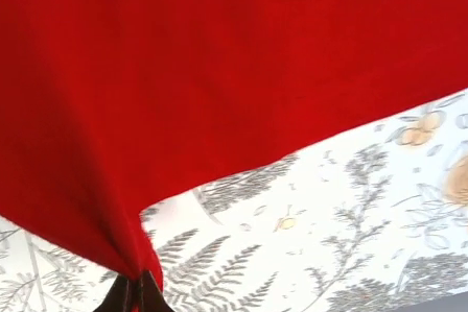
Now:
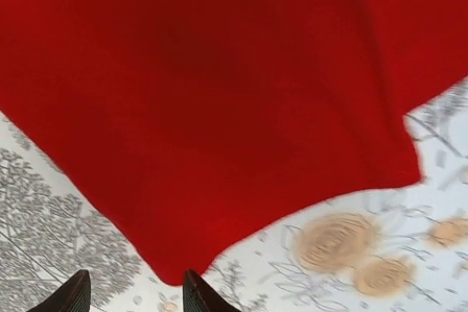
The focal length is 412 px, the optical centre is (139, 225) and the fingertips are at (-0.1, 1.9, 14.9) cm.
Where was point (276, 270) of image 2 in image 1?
[418, 194]
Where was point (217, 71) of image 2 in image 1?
out of view
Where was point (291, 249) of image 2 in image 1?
[450, 171]
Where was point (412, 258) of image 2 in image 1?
out of view
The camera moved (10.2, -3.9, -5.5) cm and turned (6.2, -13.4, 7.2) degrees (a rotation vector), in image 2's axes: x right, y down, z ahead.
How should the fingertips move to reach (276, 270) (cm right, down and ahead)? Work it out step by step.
Match in image 1: (418, 194)
Lens distortion: small
With the camera's turn undone = (418, 194) rotated by (-6.2, 13.4, -7.2) degrees = (580, 188)
Disparity in x = 580 - 276 = 304 px
Pixels from centre = 580 - 139 = 441 px
Depth = (focal length · move right - pixels from centre · move ahead) / disparity = (412 · 10.2 - 441 · (-5.5)) / 304 = (4202.4 - (-2425.5)) / 304 = 6627.9 / 304 = 21.8 cm
Right of the camera = (x - centre x) · depth / focal length = (276 - 139) · 21.8 / 412 = 7.2 cm
Down from the camera = (y - centre y) · depth / focal length = (270 - 225) · 21.8 / 412 = 2.4 cm
From the fingertips = (right, down, depth) - fingertips = (7.2, 2.4, 21.8) - (-0.1, 1.9, 14.9) = (7.3, 0.5, 6.9) cm
Between the fingers? no
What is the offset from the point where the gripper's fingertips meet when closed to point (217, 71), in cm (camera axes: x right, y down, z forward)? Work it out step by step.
Match in image 1: out of view, so can't triangulate
Depth by eye ≈ 15.1 cm
Right of the camera = (x - centre x) · depth / focal length = (217 - 139) · 15.1 / 412 = 2.9 cm
Down from the camera = (y - centre y) · depth / focal length = (71 - 225) · 15.1 / 412 = -5.6 cm
From the fingertips = (right, down, depth) - fingertips = (2.9, -5.6, 15.1) - (-0.1, 1.9, 14.9) = (3.0, -7.5, 0.2) cm
Between the fingers? no
